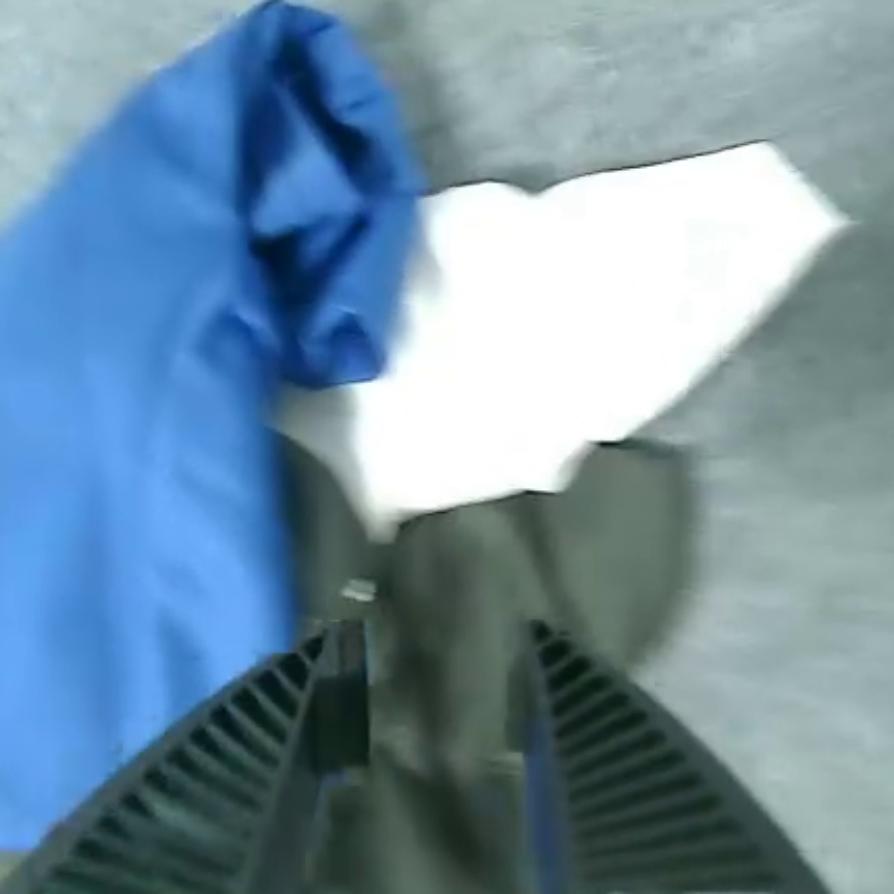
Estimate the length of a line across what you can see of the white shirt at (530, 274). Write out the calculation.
True size: about 8.0 cm
Edges: (463, 186), (646, 423)
Size in the image = sqrt((646 - 463)^2 + (423 - 186)^2) = 299 px
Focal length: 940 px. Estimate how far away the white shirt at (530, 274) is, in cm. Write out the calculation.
Distance from the camera = focal length * true size / size in the image = 940 * 8.0 / 299 = 25.2 cm
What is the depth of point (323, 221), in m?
0.234
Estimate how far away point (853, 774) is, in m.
0.230
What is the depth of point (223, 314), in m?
0.217
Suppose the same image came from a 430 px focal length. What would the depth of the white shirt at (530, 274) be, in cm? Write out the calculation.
Distance from the camera = focal length * true size / size in the image = 430 * 8.0 / 299 = 11.5 cm
